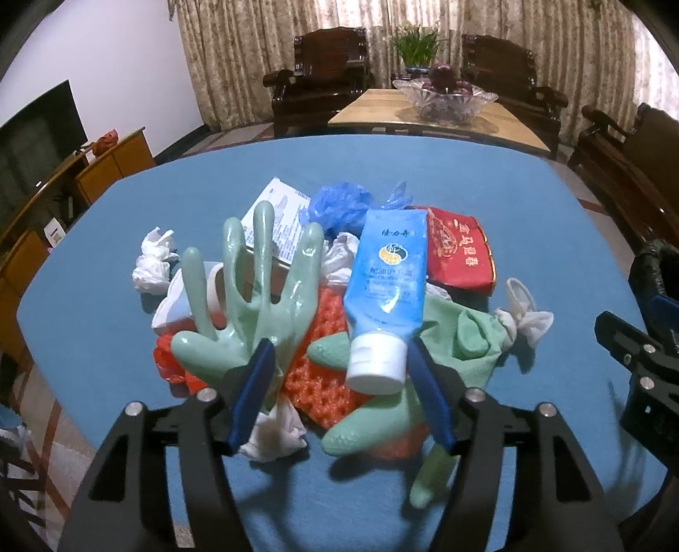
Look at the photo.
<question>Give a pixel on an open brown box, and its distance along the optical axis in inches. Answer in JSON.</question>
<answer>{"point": null, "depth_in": null}</answer>
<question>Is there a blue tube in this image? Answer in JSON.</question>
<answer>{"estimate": true}</answer>
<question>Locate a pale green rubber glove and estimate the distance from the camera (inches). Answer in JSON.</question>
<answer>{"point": [258, 307], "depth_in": 5}</answer>
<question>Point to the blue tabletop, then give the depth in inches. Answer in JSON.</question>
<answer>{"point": [124, 263], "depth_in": 12}</answer>
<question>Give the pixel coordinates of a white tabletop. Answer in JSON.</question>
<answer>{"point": null}</answer>
